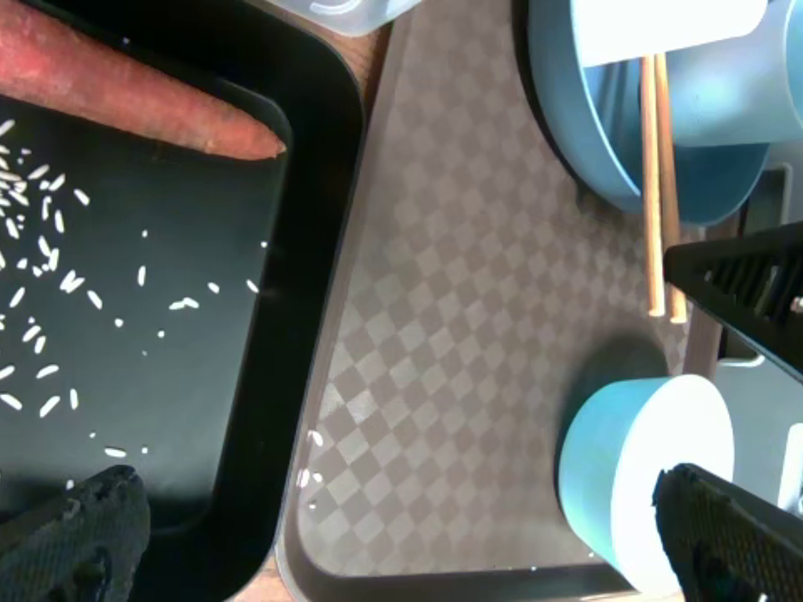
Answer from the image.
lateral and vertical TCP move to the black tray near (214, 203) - Left by 2.6 inches / up by 0.7 inches.
